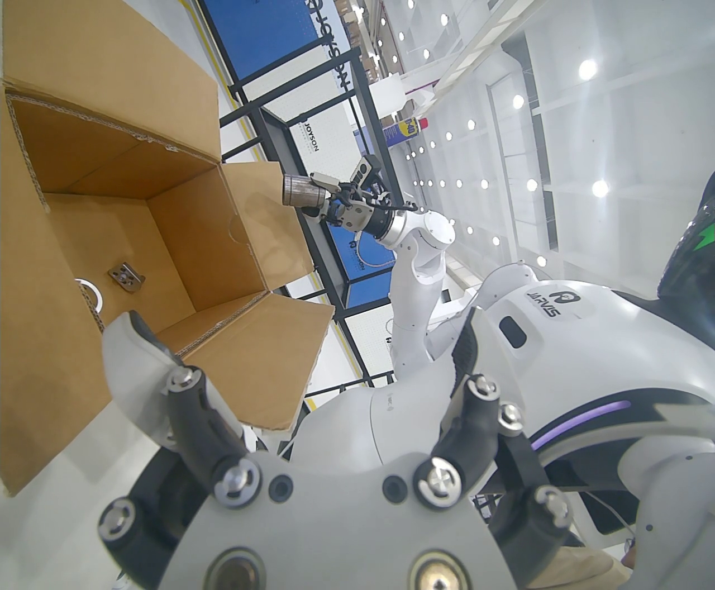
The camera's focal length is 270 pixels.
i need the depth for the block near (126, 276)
Close to 14.6 in.
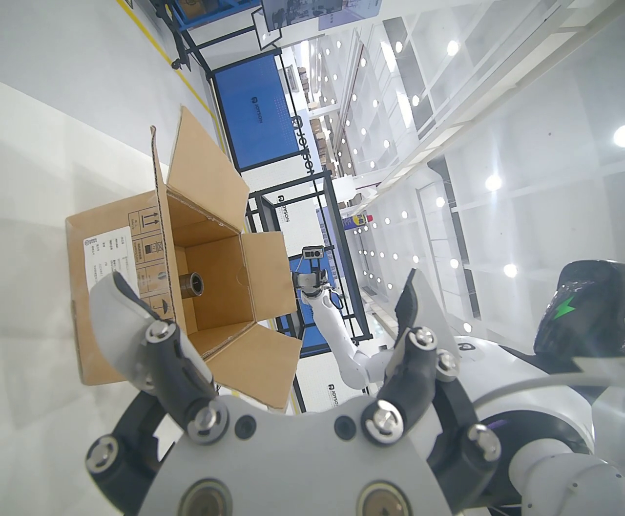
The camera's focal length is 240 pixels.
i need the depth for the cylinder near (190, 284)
Close to 18.5 in.
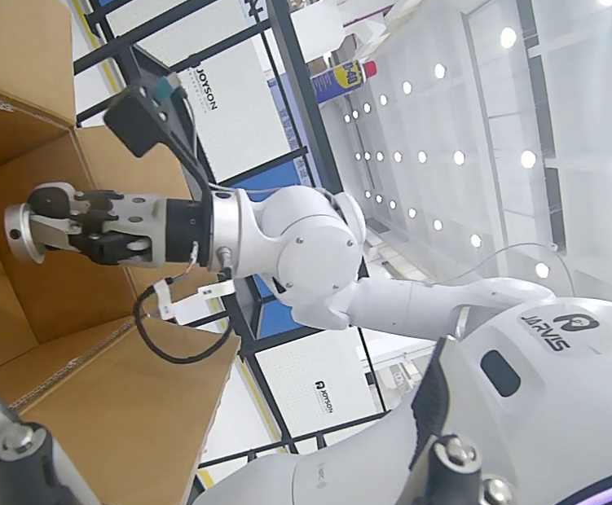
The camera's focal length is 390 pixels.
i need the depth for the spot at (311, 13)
Close to 197.7 in.
